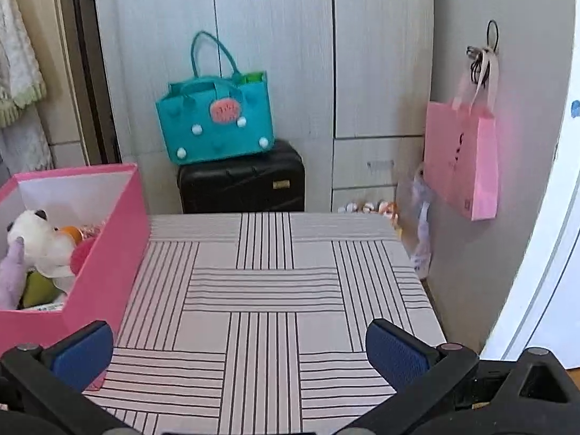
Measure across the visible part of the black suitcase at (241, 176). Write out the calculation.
Real span ≈ 35.2 cm
Edge pixels: (177, 178), (304, 175)
Span in pixels = √((304 - 177)² + (178 - 175)²) = 127 px
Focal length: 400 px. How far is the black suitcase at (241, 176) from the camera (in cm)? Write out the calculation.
Depth = focal length · real span / span in pixels = 400 · 35.2 / 127 = 110.9 cm
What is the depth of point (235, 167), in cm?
107.0
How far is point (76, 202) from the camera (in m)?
0.545
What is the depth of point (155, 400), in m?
0.335
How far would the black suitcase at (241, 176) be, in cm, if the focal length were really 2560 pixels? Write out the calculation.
Depth = focal length · real span / span in pixels = 2560 · 35.2 / 127 = 709.5 cm
